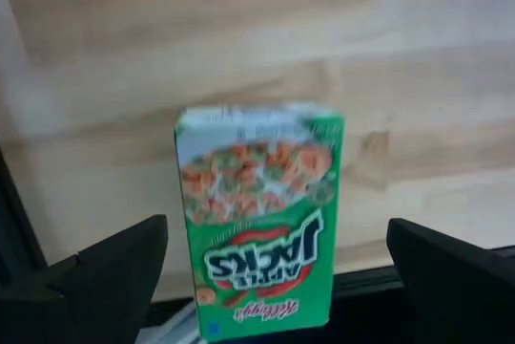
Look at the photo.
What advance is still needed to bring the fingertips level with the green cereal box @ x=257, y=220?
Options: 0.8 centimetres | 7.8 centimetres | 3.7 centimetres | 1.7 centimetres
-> 3.7 centimetres
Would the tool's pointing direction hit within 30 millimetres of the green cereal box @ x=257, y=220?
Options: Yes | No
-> Yes
